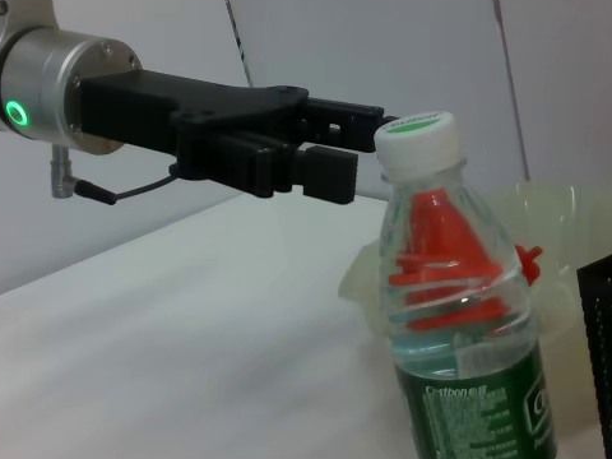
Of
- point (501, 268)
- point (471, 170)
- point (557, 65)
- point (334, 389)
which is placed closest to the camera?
point (501, 268)

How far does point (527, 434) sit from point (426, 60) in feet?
1.372

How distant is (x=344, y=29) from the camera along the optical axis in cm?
74.5

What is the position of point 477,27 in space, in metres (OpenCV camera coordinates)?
(0.134, -0.159, 0.610)

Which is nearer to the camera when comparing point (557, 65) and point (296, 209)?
point (557, 65)

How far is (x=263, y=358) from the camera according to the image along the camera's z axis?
54.2cm

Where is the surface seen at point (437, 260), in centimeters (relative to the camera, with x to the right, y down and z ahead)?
(5.1, 1.2, 30.2)

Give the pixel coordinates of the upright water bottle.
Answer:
(464, 334)

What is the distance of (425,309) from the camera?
1.006ft

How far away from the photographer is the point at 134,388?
54.8cm

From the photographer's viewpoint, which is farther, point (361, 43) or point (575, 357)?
point (361, 43)

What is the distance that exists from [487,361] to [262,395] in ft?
0.725

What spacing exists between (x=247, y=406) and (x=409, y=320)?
20.7cm

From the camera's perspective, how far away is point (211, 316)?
63.3cm

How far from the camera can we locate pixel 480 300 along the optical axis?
30.1 centimetres

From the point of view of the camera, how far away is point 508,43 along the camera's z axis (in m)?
0.591

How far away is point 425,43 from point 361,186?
0.205 m

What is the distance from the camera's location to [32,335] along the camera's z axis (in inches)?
27.15
